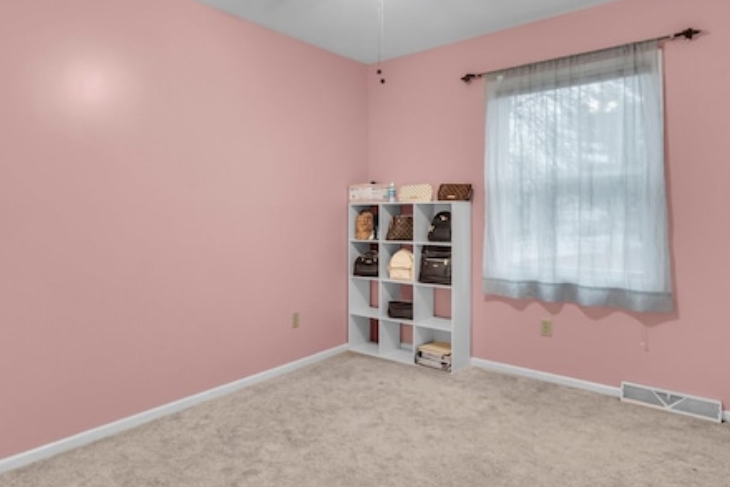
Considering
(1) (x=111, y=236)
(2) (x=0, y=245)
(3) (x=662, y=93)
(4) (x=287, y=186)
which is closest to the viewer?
(2) (x=0, y=245)

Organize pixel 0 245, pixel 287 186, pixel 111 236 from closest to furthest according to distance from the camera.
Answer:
pixel 0 245, pixel 111 236, pixel 287 186

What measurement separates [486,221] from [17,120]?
3.16 metres

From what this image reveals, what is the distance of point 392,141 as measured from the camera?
14.9ft

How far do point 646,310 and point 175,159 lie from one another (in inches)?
121

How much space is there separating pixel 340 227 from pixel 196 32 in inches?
79.4

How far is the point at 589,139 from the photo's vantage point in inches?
139

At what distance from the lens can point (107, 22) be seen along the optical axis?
8.66ft

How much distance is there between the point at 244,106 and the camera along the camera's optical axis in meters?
3.50

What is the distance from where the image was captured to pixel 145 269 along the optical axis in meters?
2.92

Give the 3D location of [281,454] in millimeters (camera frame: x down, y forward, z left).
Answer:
(1058, 2623, 433)

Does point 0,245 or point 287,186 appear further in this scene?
point 287,186

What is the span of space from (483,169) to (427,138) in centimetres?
57

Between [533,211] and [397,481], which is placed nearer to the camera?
[397,481]

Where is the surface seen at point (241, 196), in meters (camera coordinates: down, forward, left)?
(-0.34, 3.52, 0.88)

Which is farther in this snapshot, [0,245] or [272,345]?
[272,345]

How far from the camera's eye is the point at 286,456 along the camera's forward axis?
2.61 meters

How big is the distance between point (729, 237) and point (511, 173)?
1.31 meters

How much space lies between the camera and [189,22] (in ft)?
10.1

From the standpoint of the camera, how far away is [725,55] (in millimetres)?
3133

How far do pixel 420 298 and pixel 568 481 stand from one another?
1.89 metres

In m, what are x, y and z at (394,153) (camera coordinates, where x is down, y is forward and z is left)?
(-0.81, 4.54, -0.24)

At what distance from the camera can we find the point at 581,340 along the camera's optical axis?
12.3ft
